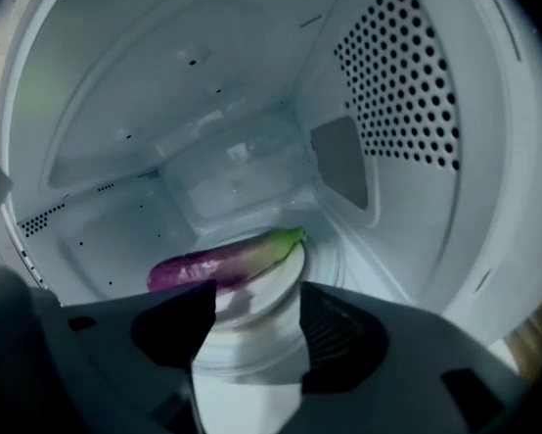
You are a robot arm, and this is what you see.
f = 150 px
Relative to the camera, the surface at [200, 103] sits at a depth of 13 centimetres.
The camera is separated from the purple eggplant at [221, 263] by 12 centimetres.
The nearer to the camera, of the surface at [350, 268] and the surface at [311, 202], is the surface at [350, 268].
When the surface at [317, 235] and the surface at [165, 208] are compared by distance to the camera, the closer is the surface at [317, 235].
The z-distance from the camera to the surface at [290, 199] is 27 centimetres.
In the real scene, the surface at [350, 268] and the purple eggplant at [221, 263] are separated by 11 centimetres, point to point.
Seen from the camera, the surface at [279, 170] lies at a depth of 25 centimetres.
